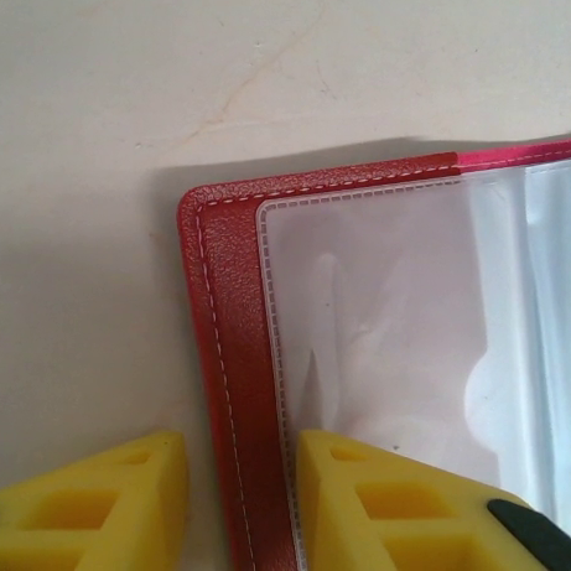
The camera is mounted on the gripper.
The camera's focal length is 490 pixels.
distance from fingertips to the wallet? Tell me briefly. 48 mm in a straight line.
